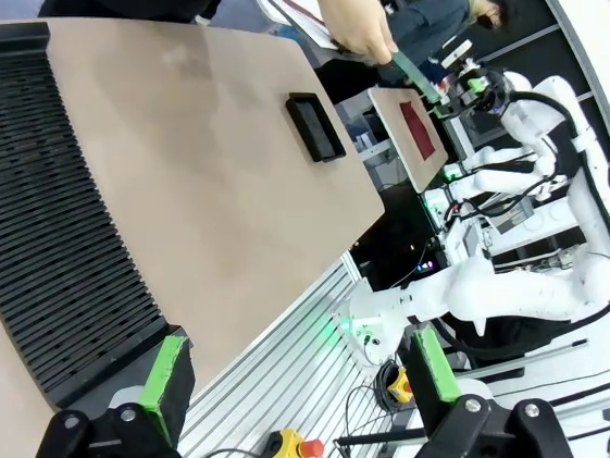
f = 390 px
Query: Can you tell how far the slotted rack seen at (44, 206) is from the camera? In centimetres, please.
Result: 37.1 cm
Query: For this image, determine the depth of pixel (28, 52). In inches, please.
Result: 15.4 in
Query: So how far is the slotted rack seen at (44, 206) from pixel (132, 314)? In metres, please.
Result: 0.161 m
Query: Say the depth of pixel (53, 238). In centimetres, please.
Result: 36.9 cm
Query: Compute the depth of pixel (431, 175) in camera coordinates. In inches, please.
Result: 89.9 in
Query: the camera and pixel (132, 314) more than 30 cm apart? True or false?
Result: True
